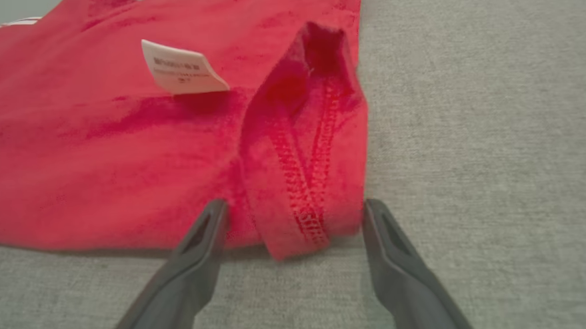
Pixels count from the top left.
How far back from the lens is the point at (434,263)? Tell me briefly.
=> Somewhere near 10.4cm.
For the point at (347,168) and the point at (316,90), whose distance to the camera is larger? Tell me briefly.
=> The point at (316,90) is further.
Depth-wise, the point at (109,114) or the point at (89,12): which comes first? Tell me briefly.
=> The nearer one is the point at (109,114).
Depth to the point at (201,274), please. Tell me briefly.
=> That's 7.9cm.
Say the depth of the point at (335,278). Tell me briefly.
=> About 10.5cm.
